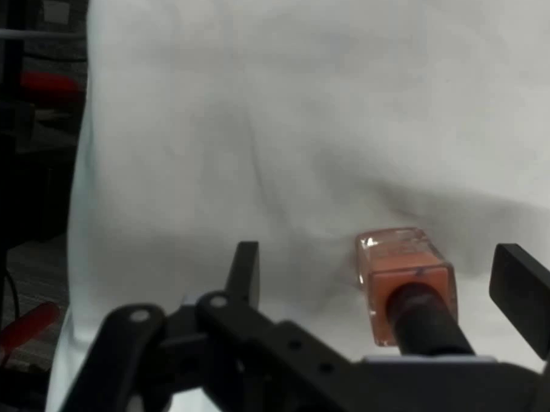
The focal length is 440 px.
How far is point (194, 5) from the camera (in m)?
0.17
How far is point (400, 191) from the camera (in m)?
0.17
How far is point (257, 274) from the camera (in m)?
0.15
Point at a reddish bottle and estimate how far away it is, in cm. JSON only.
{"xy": [400, 259], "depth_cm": 15.6}
